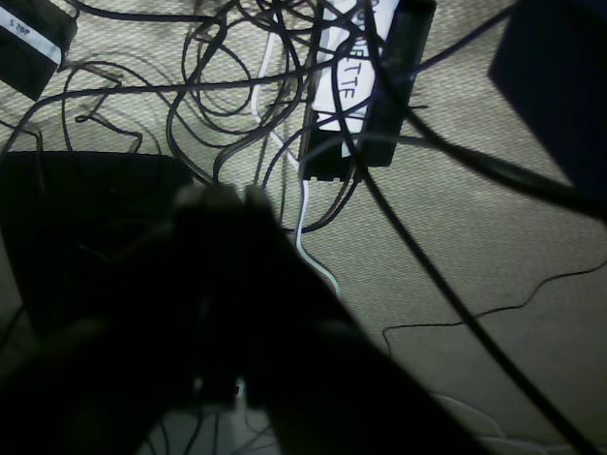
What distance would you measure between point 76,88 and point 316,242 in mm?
436

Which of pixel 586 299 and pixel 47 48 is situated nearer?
pixel 47 48

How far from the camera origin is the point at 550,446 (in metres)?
1.203

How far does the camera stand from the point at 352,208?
2.764 feet

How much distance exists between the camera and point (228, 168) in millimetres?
723

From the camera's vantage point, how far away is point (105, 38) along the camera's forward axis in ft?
1.994

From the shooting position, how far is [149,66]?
0.630 meters

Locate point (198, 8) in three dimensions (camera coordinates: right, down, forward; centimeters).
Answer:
(-12.0, -24.7, 59.5)

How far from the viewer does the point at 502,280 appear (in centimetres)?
91.7

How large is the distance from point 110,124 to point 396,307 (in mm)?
575

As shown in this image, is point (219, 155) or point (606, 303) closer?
point (219, 155)

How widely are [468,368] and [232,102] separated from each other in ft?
2.298

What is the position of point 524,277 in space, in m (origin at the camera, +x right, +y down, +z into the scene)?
(0.351, 0.083, 0.916)

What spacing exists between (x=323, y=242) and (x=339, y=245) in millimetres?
26

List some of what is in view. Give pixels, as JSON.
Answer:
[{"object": "white labelled power strip", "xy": [357, 46]}]

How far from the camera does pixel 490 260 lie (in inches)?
35.12

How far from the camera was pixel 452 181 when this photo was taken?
806 millimetres

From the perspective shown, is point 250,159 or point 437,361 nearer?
point 250,159
